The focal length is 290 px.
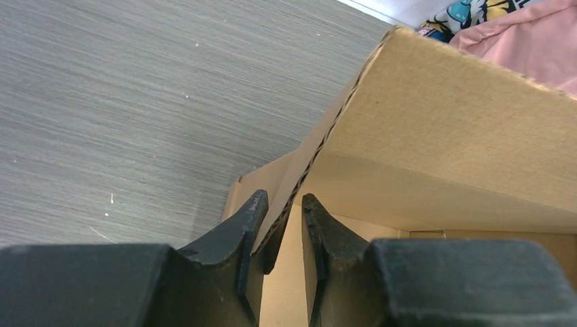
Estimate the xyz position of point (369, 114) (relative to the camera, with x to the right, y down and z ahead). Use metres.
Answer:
(0.033, -0.021, 0.122)

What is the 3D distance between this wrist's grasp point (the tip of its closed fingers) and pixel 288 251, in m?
0.232

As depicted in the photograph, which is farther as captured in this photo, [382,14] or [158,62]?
[382,14]

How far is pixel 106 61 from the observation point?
34.4 cm

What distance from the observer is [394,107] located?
11.6 cm

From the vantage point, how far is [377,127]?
13.0cm

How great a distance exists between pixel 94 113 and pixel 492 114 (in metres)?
0.371

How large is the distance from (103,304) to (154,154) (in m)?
0.339

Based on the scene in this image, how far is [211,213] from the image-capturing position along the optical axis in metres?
0.344

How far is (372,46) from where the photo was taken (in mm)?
451

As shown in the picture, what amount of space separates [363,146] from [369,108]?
3.5 centimetres

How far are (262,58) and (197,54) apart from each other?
0.085m

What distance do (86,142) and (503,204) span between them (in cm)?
39.8

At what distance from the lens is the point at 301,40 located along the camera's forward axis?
1.377 feet

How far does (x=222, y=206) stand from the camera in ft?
1.144

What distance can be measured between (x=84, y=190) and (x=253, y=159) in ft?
0.617

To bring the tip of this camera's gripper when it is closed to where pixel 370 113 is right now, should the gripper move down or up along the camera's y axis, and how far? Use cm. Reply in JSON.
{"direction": "up", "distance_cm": 3.9}

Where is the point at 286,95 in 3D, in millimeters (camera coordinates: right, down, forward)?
(-2, -94, 397)

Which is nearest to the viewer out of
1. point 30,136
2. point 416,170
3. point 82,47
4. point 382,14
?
point 416,170

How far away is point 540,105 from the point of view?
0.348 ft

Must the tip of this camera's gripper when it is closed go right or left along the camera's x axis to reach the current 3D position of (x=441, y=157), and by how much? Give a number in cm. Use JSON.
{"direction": "right", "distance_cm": 8.0}

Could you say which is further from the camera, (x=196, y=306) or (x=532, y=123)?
(x=532, y=123)

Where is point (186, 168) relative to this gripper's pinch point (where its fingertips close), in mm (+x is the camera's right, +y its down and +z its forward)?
(-117, -14, 196)

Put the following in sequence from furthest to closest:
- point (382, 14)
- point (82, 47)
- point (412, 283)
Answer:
1. point (382, 14)
2. point (82, 47)
3. point (412, 283)

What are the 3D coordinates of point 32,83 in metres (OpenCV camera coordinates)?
(-0.281, -0.090, 0.319)

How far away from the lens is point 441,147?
5.49 inches

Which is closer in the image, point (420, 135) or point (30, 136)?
point (420, 135)
